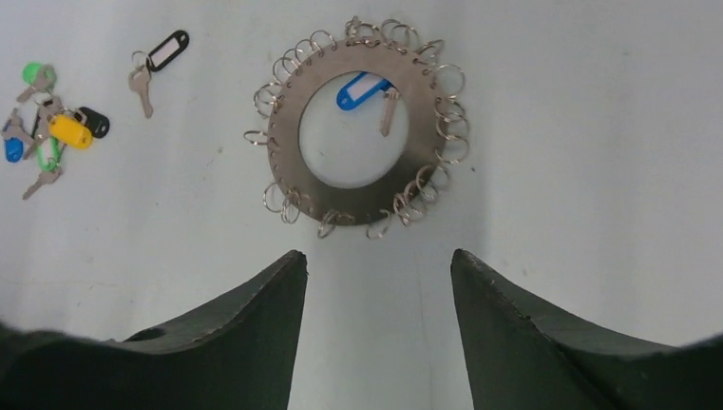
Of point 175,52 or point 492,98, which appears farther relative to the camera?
point 175,52

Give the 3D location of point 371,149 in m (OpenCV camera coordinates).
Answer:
(0.008, -0.040, 0.296)

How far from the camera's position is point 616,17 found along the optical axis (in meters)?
0.253

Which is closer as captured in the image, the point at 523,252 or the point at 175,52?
the point at 523,252

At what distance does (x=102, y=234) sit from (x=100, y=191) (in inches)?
1.57

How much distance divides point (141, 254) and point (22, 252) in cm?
14.5

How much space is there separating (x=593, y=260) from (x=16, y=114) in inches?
21.37

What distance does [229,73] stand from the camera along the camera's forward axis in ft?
1.152

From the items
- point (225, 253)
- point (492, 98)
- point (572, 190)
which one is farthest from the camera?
point (225, 253)

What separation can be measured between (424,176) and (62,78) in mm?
387

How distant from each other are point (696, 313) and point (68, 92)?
0.541 meters

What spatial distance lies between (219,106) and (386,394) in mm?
261

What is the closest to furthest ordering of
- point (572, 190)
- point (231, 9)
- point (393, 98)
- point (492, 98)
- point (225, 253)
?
point (572, 190), point (492, 98), point (393, 98), point (225, 253), point (231, 9)

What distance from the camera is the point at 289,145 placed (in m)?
0.317

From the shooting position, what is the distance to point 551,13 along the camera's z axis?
268 millimetres

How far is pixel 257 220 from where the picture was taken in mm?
318

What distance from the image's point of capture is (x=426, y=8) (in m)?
0.299

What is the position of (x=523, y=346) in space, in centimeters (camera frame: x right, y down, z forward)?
(3.1, 2.7, 7.5)

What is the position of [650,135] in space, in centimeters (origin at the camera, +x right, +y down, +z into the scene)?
(17.3, -4.2, 23.6)

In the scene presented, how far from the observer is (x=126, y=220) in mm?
362

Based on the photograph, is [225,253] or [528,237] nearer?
[528,237]

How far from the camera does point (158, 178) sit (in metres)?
0.358

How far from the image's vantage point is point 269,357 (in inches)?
3.88
